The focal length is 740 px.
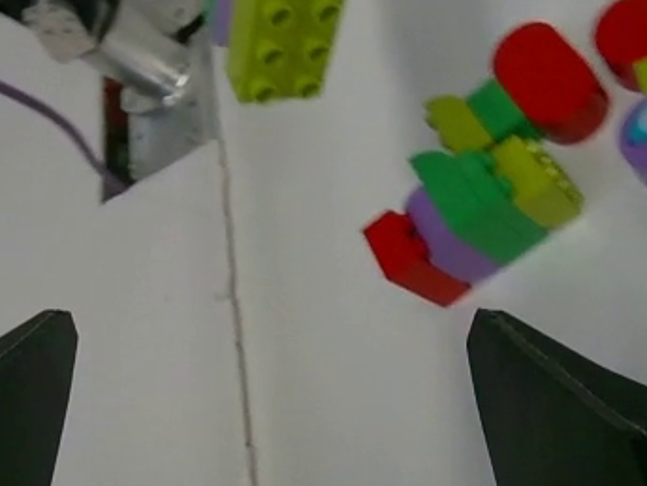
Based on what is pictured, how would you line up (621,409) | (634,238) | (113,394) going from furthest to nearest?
1. (113,394)
2. (634,238)
3. (621,409)

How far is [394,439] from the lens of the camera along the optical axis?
0.397m

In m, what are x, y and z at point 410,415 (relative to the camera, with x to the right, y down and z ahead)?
(0.046, 0.091, 0.396)

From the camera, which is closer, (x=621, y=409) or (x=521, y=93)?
(x=621, y=409)

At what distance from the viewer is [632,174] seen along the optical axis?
36.6 centimetres

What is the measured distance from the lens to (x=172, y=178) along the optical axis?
563mm

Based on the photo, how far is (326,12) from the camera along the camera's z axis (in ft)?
0.760

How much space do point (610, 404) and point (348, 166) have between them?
0.379 meters

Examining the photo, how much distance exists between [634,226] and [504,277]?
67 mm

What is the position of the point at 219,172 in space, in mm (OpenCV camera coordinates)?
(-76, -51, 534)

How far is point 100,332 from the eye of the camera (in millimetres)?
557

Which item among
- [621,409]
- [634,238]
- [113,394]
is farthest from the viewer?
[113,394]

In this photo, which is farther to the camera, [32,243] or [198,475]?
[32,243]

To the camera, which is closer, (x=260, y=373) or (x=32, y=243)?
(x=260, y=373)

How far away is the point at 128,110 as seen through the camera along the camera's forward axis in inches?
24.25

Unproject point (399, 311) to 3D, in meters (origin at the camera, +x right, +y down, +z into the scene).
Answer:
(0.042, 0.038, 0.419)

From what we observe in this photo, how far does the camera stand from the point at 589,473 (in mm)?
98

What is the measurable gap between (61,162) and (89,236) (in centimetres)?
10.1

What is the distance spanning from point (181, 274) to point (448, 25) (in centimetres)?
24.7

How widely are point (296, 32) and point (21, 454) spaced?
0.161 meters

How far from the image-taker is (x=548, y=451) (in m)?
0.112

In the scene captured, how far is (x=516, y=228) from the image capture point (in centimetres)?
36.0

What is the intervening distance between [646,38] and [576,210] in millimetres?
85
